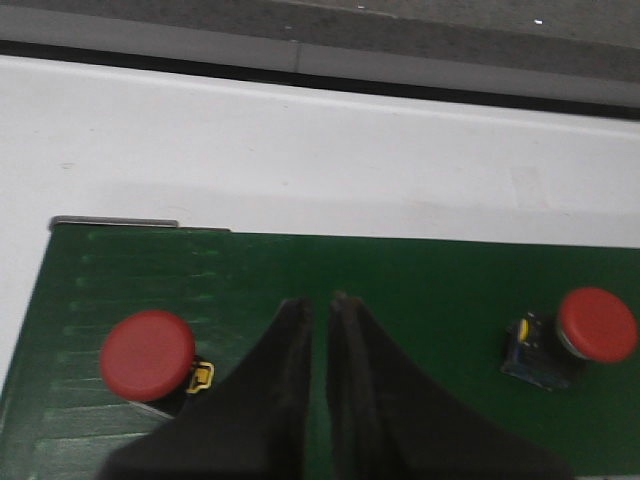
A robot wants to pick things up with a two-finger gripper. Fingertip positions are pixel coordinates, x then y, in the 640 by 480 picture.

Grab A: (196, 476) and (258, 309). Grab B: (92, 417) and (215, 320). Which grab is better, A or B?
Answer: B

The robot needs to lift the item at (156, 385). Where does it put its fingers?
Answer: [[97, 411], [212, 326]]

